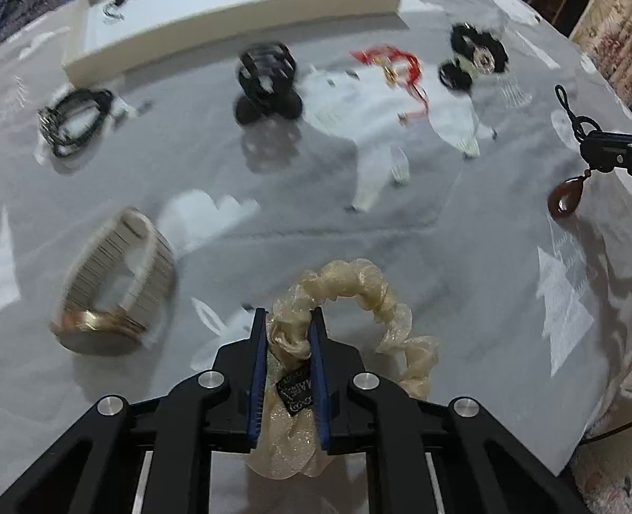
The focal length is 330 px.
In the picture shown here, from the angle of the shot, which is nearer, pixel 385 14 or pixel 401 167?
pixel 401 167

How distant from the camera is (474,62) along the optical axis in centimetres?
25.1

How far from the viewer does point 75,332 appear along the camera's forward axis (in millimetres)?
116

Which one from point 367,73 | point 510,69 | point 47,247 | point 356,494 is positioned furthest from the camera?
point 510,69

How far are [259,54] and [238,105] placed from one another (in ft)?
0.138

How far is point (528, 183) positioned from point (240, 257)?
214 mm

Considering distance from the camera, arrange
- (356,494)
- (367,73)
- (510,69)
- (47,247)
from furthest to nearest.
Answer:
(510,69) > (367,73) > (47,247) > (356,494)

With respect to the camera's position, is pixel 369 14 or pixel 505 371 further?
pixel 369 14

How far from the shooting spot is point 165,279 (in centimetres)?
14.9

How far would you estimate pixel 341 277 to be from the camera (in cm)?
12.2

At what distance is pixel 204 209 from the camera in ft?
0.581

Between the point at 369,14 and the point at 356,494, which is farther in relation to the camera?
the point at 369,14

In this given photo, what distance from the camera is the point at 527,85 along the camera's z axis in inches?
10.06

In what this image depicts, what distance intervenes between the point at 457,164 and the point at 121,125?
24.1cm

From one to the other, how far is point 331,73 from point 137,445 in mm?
252

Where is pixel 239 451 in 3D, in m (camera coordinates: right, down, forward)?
(-0.016, 0.045, 0.065)

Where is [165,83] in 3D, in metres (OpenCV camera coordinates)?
(-0.115, -0.134, 0.208)

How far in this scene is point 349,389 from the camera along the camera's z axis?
0.075m

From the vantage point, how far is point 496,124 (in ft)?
0.741

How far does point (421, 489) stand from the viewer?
4.6 centimetres

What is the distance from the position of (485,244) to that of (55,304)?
265 millimetres

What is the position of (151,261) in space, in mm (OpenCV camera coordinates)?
(-74, 3, 136)

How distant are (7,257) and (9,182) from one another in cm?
6.9
